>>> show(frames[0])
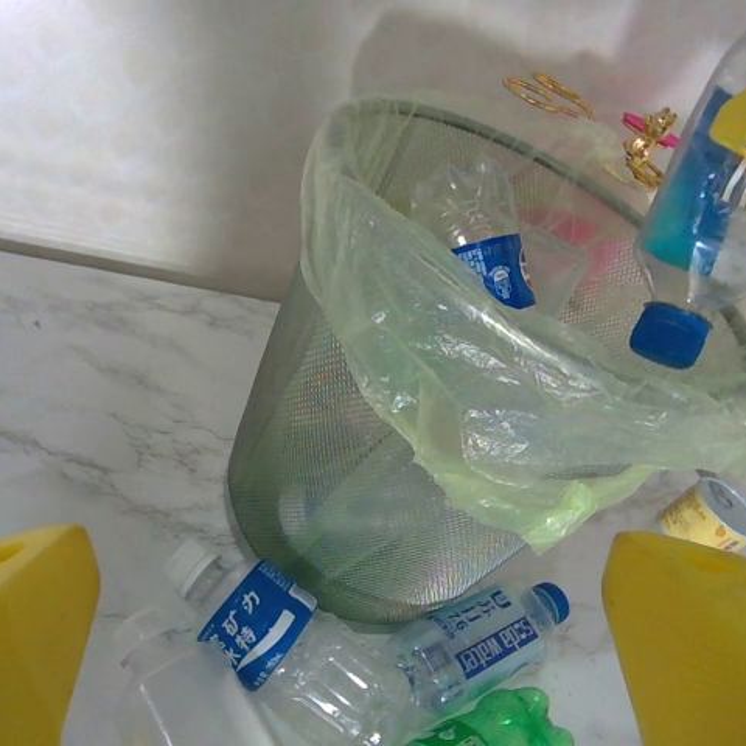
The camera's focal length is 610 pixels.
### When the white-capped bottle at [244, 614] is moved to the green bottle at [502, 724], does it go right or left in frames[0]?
right

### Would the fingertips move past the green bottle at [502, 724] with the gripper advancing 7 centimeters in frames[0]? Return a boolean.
false

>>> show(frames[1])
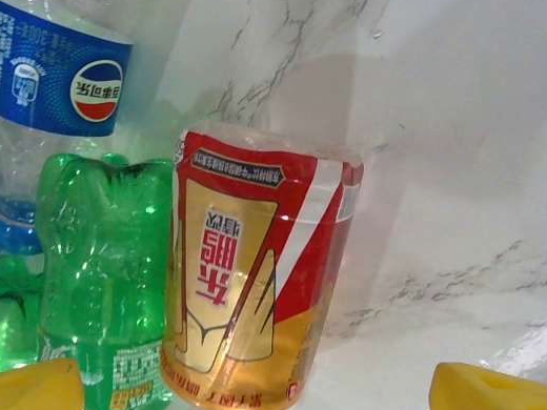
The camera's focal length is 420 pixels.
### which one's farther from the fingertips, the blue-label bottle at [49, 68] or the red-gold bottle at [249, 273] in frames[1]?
the blue-label bottle

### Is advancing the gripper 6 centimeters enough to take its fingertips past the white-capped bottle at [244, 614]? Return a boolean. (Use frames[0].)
false

